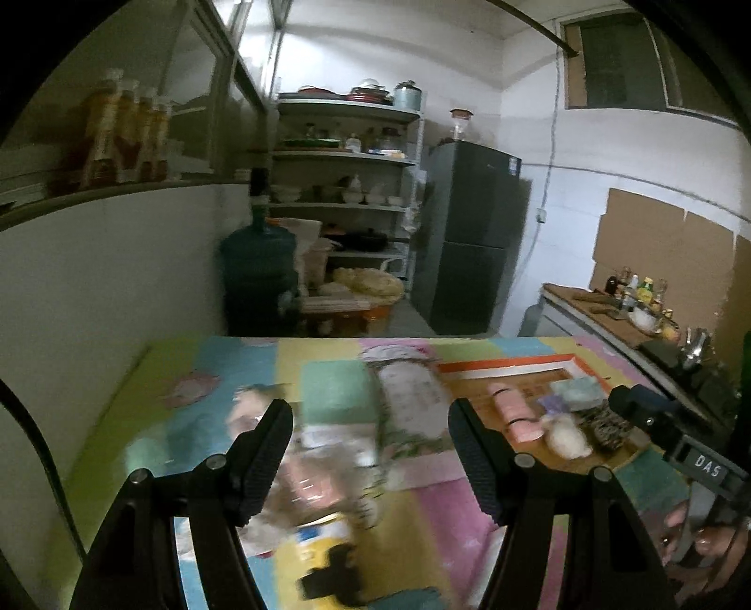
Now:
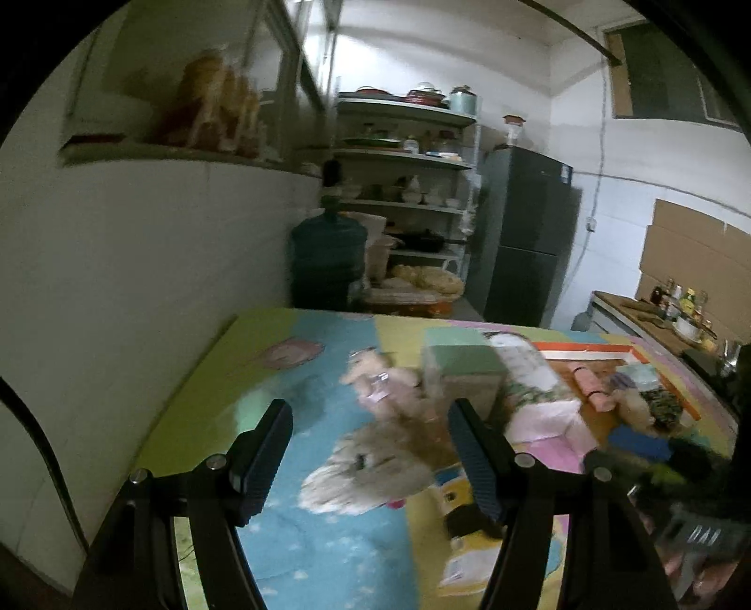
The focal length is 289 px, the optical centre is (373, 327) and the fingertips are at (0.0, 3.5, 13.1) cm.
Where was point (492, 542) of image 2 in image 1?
[342, 609]
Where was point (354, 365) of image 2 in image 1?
[235, 406]
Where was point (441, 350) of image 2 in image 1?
[315, 391]
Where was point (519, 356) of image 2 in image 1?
[409, 393]
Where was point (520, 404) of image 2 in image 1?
[397, 457]
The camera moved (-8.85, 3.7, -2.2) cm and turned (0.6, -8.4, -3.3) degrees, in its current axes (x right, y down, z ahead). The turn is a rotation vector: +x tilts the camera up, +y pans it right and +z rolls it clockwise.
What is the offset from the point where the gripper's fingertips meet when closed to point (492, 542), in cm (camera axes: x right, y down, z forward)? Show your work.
In image 1: (342, 609)
Lens distortion: too large to triangulate
Depth by eye ≈ 13.4 cm
Right of the camera ≈ 7.6 cm
Down from the camera ≈ 13.8 cm
Offset = (right, down, depth) − fingertips = (7.6, 13.8, 13.4) − (0.0, 3.5, 13.1) = (7.6, 10.3, 0.3) cm
Would the fingertips close on that exact spot? no
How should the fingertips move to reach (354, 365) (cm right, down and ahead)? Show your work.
In image 1: (235, 406)
Lens distortion: too large to triangulate
Depth by eye ≈ 31.5 cm
Right of the camera = (x − centre x) × depth ÷ focal length = (354 − 373) × 31.5 ÷ 289 = -2.1 cm
Down from the camera = (y − centre y) × depth ÷ focal length = (365 − 327) × 31.5 ÷ 289 = 4.1 cm
Offset = (right, down, depth) − fingertips = (-2.1, 4.1, 31.5) − (0.0, 3.5, 13.1) = (-2.1, 0.6, 18.4) cm
Would the fingertips close on that exact spot? no
